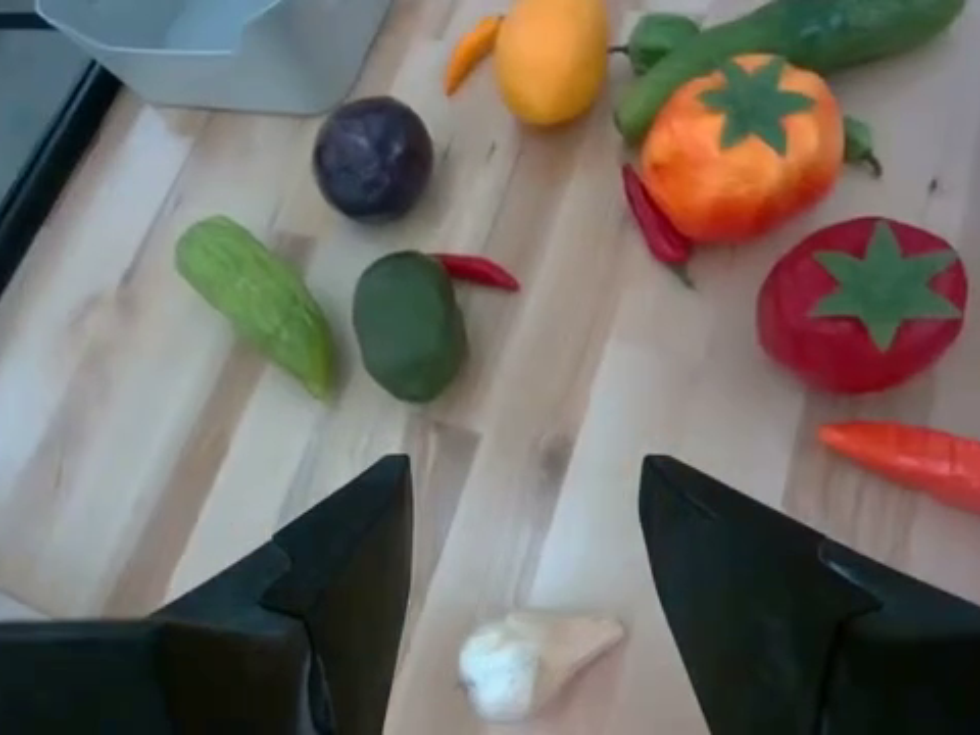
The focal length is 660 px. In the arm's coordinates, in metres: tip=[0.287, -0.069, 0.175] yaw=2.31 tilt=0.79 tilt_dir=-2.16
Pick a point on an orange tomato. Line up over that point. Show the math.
Orange tomato: pixel (740, 148)
Spot straight below the gripper: (598, 591)
Error right in the image ≈ 0.075 m
Error up in the image ≈ 0.163 m
Image right, in the arm's axes = (cos(yaw), sin(yaw)) = (cos(2.31), sin(2.31)) = (-0.674, 0.739)
Image up, in the arm's axes = (-sin(yaw), cos(yaw)) = (-0.739, -0.674)
Move = error right × image right + error up × image up = 0.075 × (-0.674, 0.739) + 0.163 × (-0.739, -0.674) = (-0.171, -0.054) m
New position = tip + move = (0.287, -0.069) + (-0.171, -0.054) = (0.116, -0.123) m
Length of the move = √((-0.171)² + (-0.054)²) = 0.179 m
Lined up already (within 0.02 m)? 0.179 ≥ 0.02, so no
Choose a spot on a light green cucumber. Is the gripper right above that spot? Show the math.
Light green cucumber: pixel (256, 301)
Spot straight below the gripper: (598, 591)
Error right in the image ≈ -0.154 m
Error up in the image ≈ 0.139 m
Image right, in the arm's axes = (cos(yaw), sin(yaw)) = (cos(2.31), sin(2.31)) = (-0.674, 0.739)
Image up, in the arm's axes = (-sin(yaw), cos(yaw)) = (-0.739, -0.674)
Move = error right × image right + error up × image up = -0.154 × (-0.674, 0.739) + 0.139 × (-0.739, -0.674) = (0.001, -0.207) m
New position = tip + move = (0.287, -0.069) + (0.001, -0.207) = (0.288, -0.276) m
Length of the move = √(0.001² + (-0.207)²) = 0.207 m
Lined up (within 0.02 m)? 0.207 ≥ 0.02, so no
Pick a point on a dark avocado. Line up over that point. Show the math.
Dark avocado: pixel (409, 321)
Spot straight below the gripper: (598, 591)
Error right in the image ≈ -0.073 m
Error up in the image ≈ 0.115 m
Image right, in the arm's axes = (cos(yaw), sin(yaw)) = (cos(2.31), sin(2.31)) = (-0.674, 0.739)
Image up, in the arm's axes = (-sin(yaw), cos(yaw)) = (-0.739, -0.674)
Move = error right × image right + error up × image up = -0.073 × (-0.674, 0.739) + 0.115 × (-0.739, -0.674) = (-0.036, -0.131) m
New position = tip + move = (0.287, -0.069) + (-0.036, -0.131) = (0.251, -0.200) m
Length of the move = √((-0.036)² + (-0.131)²) = 0.136 m
Lined up already (within 0.02 m)? 0.136 ≥ 0.02, so no
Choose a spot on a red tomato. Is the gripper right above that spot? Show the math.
Red tomato: pixel (860, 301)
Spot straight below the gripper: (598, 591)
Error right in the image ≈ 0.101 m
Error up in the image ≈ 0.087 m
Image right, in the arm's axes = (cos(yaw), sin(yaw)) = (cos(2.31), sin(2.31)) = (-0.674, 0.739)
Image up, in the arm's axes = (-sin(yaw), cos(yaw)) = (-0.739, -0.674)
Move = error right × image right + error up × image up = 0.101 × (-0.674, 0.739) + 0.087 × (-0.739, -0.674) = (-0.132, 0.016) m
New position = tip + move = (0.287, -0.069) + (-0.132, 0.016) = (0.155, -0.053) m
Length of the move = √((-0.132)² + 0.016²) = 0.133 m
Lined up (within 0.02 m)? 0.133 ≥ 0.02, so no
